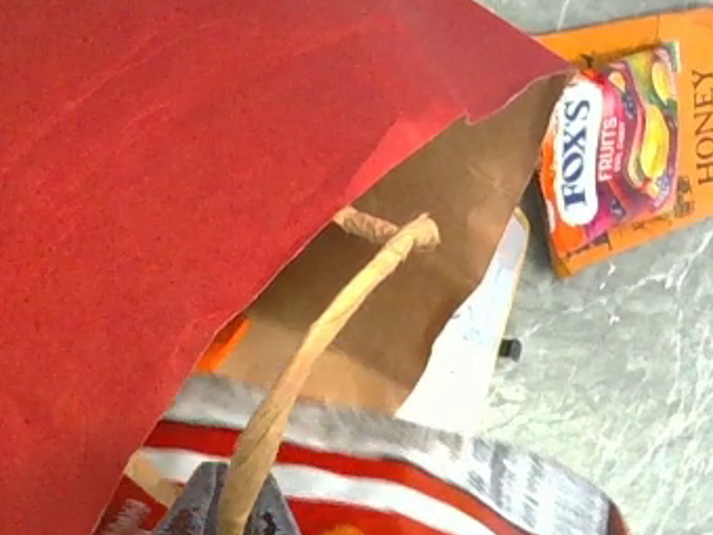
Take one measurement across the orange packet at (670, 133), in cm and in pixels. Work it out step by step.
Physical size ≈ 16.3 cm
Endpoints: (646, 17), (689, 221)
Apparent size = √((689 - 646)² + (221 - 17)²) = 208 px
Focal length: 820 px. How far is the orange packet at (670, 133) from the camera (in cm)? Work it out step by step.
Depth = focal length × physical size / apparent size = 820 × 16.3 / 208 = 64.3 cm
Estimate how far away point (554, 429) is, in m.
0.666
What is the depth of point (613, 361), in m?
0.686
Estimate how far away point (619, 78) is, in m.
0.571
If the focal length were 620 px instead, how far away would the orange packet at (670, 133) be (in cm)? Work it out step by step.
Depth = focal length × physical size / apparent size = 620 × 16.3 / 208 = 48.6 cm
